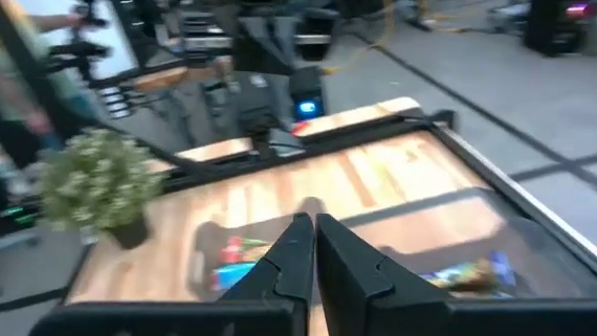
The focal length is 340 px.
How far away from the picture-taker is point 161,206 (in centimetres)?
71.3

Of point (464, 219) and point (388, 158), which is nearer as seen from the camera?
point (464, 219)

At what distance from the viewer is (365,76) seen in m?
3.527

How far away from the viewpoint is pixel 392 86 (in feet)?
10.495

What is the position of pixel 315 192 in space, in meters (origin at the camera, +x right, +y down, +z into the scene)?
(0.033, 0.046, 0.661)

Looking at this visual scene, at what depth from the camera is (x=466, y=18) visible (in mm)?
4423

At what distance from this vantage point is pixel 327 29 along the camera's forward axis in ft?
1.378

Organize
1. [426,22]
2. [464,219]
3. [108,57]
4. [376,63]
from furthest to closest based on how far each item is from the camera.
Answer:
1. [426,22]
2. [376,63]
3. [108,57]
4. [464,219]

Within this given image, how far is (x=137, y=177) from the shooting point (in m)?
0.540

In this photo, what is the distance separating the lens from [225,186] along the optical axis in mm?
730

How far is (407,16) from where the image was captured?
4.913 metres

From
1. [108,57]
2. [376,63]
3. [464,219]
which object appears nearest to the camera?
[464,219]

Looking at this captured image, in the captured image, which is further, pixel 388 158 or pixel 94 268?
pixel 388 158

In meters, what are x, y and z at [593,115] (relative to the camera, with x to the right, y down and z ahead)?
(1.864, -0.330, 2.209)

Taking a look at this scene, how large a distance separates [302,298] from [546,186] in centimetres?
210.9

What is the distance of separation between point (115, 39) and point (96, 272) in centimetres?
153.9

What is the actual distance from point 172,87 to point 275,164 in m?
1.096

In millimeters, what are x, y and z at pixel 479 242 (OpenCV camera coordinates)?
(227, 94, 434)

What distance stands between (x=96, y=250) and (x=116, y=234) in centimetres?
7.7

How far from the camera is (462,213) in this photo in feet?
1.800

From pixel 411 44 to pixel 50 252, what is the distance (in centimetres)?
405.6

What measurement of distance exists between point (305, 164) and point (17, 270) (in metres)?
2.145

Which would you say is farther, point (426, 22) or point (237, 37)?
point (426, 22)
